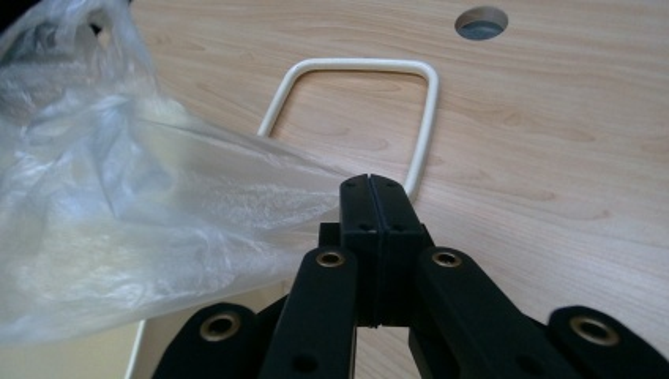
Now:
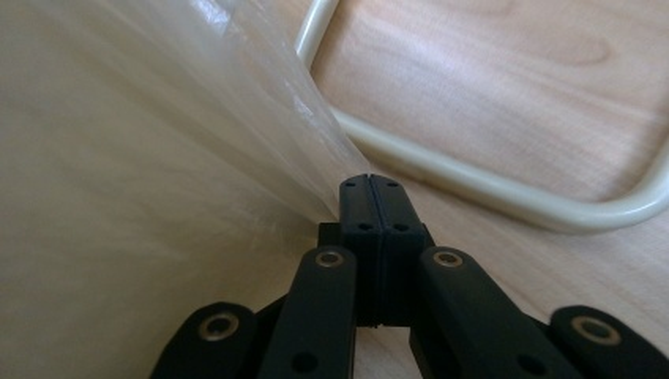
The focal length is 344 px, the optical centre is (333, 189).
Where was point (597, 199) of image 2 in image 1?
hidden
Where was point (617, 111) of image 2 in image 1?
[394, 166]
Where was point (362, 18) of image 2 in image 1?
[280, 143]
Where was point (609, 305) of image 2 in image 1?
hidden
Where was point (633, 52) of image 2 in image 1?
[396, 143]
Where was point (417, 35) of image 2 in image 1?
[307, 147]
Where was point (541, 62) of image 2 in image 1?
[362, 151]
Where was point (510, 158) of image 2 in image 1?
hidden
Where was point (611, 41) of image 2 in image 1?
[387, 139]
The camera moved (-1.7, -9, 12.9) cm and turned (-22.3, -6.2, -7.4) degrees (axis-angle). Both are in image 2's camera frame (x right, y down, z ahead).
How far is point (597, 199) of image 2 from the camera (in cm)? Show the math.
In image 1: hidden, so can't triangulate
Depth by eye ≈ 12.8 cm
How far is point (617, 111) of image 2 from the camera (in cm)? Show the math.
In image 1: (394, 166)
Lens distortion: small
Without the rotation = (394, 166) rotated by (22.3, 6.2, 7.4) degrees = (455, 30)
Disparity in x = 455 - 617 = -162 px
Pixels from centre = 455 - 333 = 122 px
Depth = (focal length · move right - pixels from centre · move ahead) / disparity = (344 · (-1.7) - 122 · 12.9) / (-162) = (-584.8 - 1573.8) / (-162) = -2158.6 / (-162) = 13.3 cm
